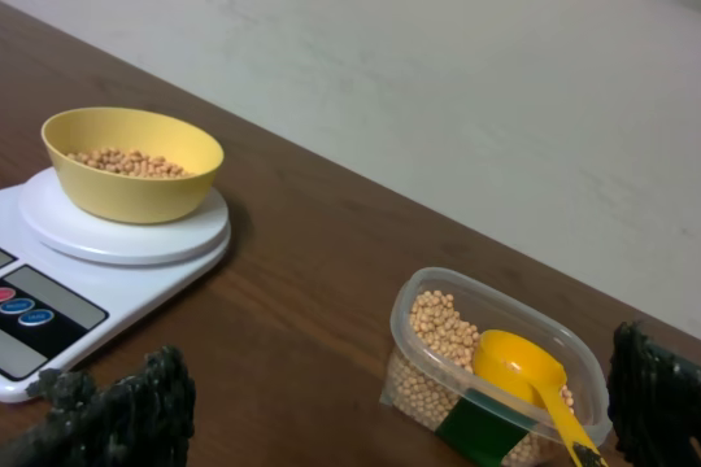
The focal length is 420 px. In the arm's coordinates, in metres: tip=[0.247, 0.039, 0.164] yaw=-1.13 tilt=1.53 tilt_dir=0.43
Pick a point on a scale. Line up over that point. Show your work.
Scale: pixel (55, 280)
Going straight down, the gripper lands: below the image
Offset right in the image ≈ -0.170 m
Offset up in the image ≈ 0.149 m
Image right, in the arm's axes = (cos(yaw), sin(yaw)) = (cos(-1.13), sin(-1.13)) = (0.427, -0.904)
Image up, in the arm's axes = (-sin(yaw), cos(yaw)) = (0.904, 0.427)
Move = offset right × image right + offset up × image up = -0.170 × (0.427, -0.904) + 0.149 × (0.904, 0.427) = (0.062, 0.217) m
Goal = tip + move = (0.247, 0.039) + (0.062, 0.217) = (0.309, 0.256) m
Length of the move = √(0.062² + 0.217²) = 0.226 m
Already lined up (within 0.02 m)? 0.226 ≥ 0.02, so no
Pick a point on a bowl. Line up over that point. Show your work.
Bowl: pixel (131, 164)
Going straight down, the gripper lands: below the image
Offset right in the image ≈ -0.182 m
Offset up in the image ≈ 0.249 m
Image right, in the arm's axes = (cos(yaw), sin(yaw)) = (cos(-1.13), sin(-1.13)) = (0.427, -0.904)
Image up, in the arm's axes = (-sin(yaw), cos(yaw)) = (0.904, 0.427)
Move = offset right × image right + offset up × image up = -0.182 × (0.427, -0.904) + 0.249 × (0.904, 0.427) = (0.147, 0.271) m
Goal = tip + move = (0.247, 0.039) + (0.147, 0.271) = (0.394, 0.310) m
Length of the move = √(0.147² + 0.271²) = 0.308 m
Already lined up (within 0.02 m)? 0.308 ≥ 0.02, so no
